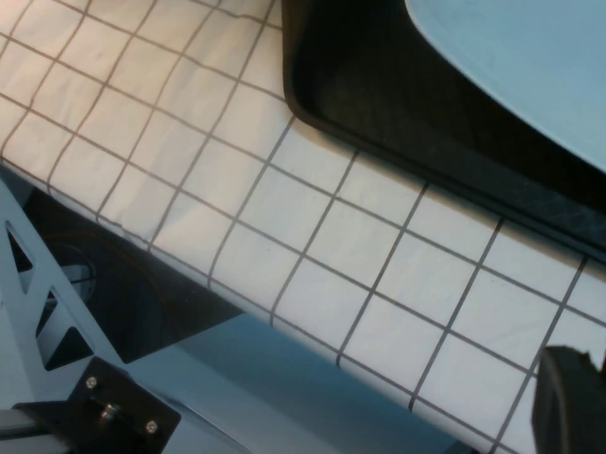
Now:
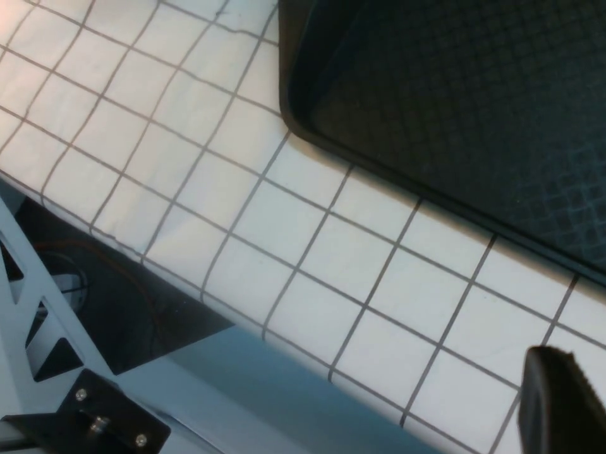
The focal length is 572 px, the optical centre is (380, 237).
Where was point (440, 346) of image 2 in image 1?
[447, 330]
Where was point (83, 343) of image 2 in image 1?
[92, 333]
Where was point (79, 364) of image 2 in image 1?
[89, 352]
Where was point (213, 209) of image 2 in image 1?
[219, 196]
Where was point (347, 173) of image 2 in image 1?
[353, 158]
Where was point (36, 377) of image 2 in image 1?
[47, 366]
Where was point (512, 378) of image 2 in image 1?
[520, 361]
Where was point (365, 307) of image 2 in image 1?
[372, 292]
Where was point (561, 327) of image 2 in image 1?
[570, 309]
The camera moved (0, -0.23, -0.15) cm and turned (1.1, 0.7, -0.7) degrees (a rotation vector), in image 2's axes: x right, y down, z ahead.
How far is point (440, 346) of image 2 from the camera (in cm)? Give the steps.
Same point in image 1: (447, 330)
Lens distortion: small
Corrected for the turn = (447, 330) rotated by (-1.1, -0.7, 0.7) degrees = (439, 342)
Shift in y = 342 - 346 = -4 px, too small to triangulate
Estimated depth: about 32.2 cm
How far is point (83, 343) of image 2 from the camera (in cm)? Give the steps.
Same point in image 1: (92, 333)
Lens distortion: small
Corrected for the turn = (92, 333) rotated by (-1.1, -0.7, 0.7) degrees = (81, 341)
Shift in x = 81 - 83 = -2 px, too small to triangulate
Estimated depth: about 56.7 cm
